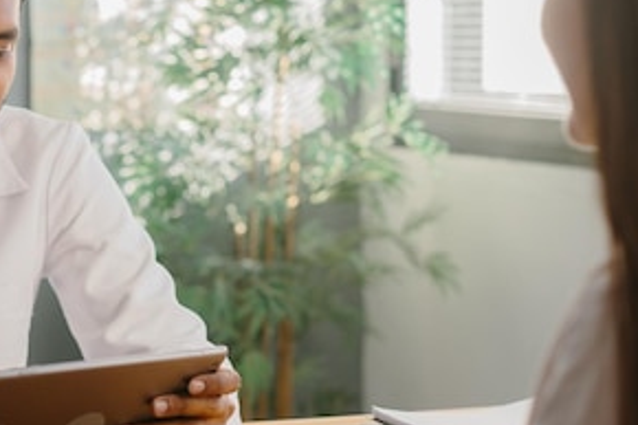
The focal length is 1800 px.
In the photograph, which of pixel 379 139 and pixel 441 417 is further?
pixel 379 139

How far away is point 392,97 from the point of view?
4.47 m

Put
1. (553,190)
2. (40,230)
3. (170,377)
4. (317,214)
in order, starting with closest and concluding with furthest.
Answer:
(170,377), (40,230), (553,190), (317,214)

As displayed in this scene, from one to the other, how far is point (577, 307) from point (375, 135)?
3128 millimetres

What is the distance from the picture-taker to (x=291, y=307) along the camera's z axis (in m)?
4.07

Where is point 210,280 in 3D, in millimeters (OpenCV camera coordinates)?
(-256, 161, 4244)

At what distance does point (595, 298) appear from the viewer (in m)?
1.08

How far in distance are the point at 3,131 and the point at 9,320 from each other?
0.89 feet

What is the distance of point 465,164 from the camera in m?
4.21

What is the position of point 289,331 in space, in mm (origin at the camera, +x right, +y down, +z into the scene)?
(-70, 277, 4236)

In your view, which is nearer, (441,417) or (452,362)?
(441,417)

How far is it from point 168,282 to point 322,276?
207cm

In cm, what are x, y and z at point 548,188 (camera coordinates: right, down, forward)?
(49, -5, 388)

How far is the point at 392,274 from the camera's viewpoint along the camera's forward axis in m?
4.47

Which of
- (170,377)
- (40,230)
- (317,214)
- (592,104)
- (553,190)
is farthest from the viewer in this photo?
(317,214)

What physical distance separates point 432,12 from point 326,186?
1.87 ft

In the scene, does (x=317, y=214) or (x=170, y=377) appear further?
(x=317, y=214)

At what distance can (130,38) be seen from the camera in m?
4.42

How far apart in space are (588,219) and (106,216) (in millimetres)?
1549

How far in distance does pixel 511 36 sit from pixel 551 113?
0.28 metres

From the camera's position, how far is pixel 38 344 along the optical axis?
440 centimetres

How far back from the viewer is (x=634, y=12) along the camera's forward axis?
1050 mm

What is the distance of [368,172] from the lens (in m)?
4.14
